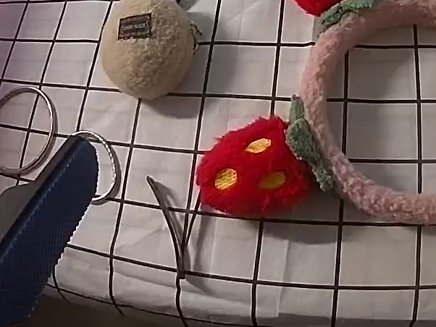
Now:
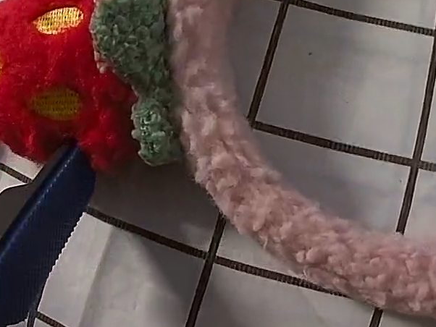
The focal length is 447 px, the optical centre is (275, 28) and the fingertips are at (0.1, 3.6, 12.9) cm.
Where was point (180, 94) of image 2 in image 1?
[328, 160]
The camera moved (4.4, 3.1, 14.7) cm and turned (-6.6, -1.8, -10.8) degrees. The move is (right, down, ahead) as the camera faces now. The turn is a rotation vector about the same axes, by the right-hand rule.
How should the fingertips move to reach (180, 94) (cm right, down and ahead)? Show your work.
Match in image 1: (328, 160)
Lens distortion: small
With the camera's turn undone = (328, 160) rotated by (6.6, 1.8, 10.8) degrees = (320, 115)
Shift in x = 320 - 180 = 140 px
Pixels from centre = 320 - 275 = 45 px
Depth = (focal length * move right - pixels from centre * move ahead) / shift = (447 * 4.4 - 45 * 14.7) / 140 = (1966.8 - 661.5) / 140 = 1305.3 / 140 = 9.3 cm
Right of the camera = (x - centre x) * depth / focal length = (180 - 275) * 9.3 / 447 = -2.0 cm
Down from the camera = (y - centre y) * depth / focal length = (94 - 28) * 9.3 / 447 = 1.4 cm
From the fingertips = (right, down, depth) - fingertips = (-2.0, 1.4, 9.3) - (0.1, 3.6, 12.9) = (-2.1, -2.2, -3.6) cm
Would closing now pinch that exact spot? no
